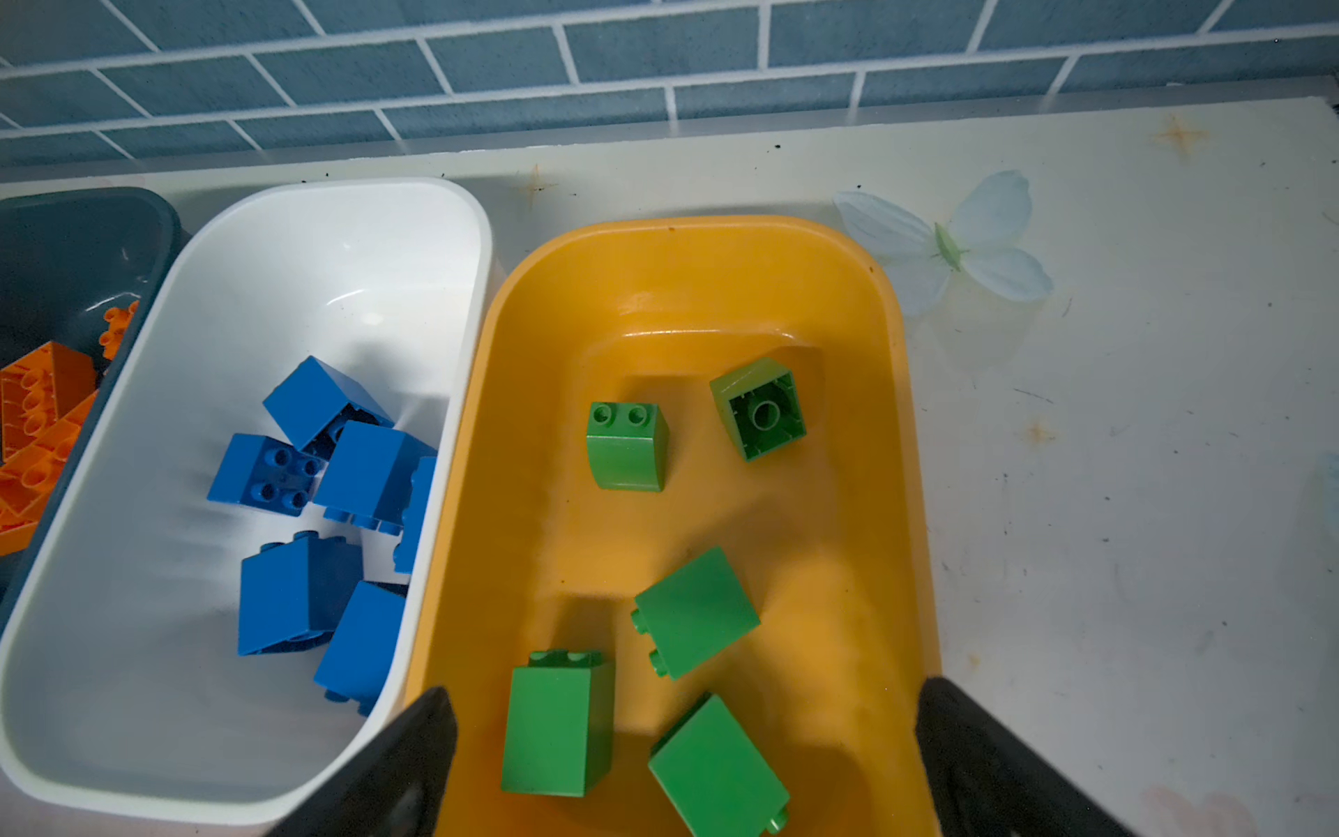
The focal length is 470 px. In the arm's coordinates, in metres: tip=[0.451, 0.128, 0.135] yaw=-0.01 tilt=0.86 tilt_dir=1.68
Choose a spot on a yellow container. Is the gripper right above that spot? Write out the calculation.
Yellow container: pixel (898, 405)
Going straight down, the gripper lands at: (713, 671)
Gap right in the picture: about 0.071 m
Gap up in the picture: about 0.083 m
Picture right, in the arm's axes = (cos(yaw), sin(yaw)) = (cos(-0.01), sin(-0.01)) = (1.000, -0.010)
Picture up, in the arm's axes = (-sin(yaw), cos(yaw)) = (0.010, 1.000)
Move = gap right * picture right + gap up * picture up = 0.071 * (1.000, -0.010) + 0.083 * (0.010, 1.000) = (0.072, 0.082) m
New position = tip + move = (0.451, 0.128) + (0.072, 0.082) = (0.523, 0.210) m
Length of the move = sqrt(0.072^2 + 0.082^2) = 0.109 m
Lined up (within 0.02 m)? 0.109 >= 0.02, so no
